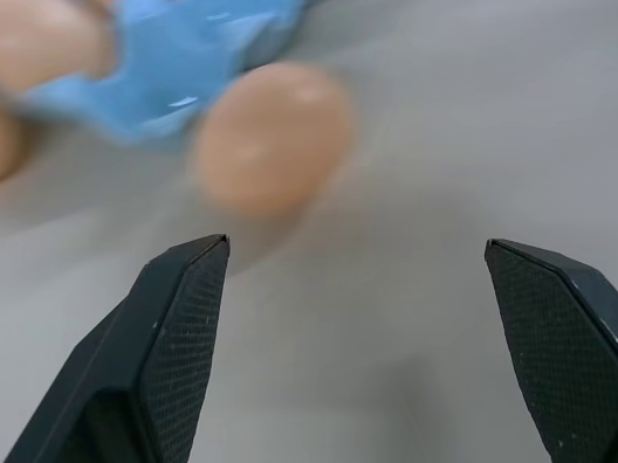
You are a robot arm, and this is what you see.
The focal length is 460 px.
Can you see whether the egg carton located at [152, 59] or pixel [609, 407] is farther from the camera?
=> the egg carton located at [152, 59]
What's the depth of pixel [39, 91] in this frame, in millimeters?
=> about 169 millimeters
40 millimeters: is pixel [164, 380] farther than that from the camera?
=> yes
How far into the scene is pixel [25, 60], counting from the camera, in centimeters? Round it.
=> about 17 centimeters
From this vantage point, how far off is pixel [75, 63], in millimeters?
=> about 160 millimeters
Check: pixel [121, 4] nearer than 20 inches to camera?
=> yes
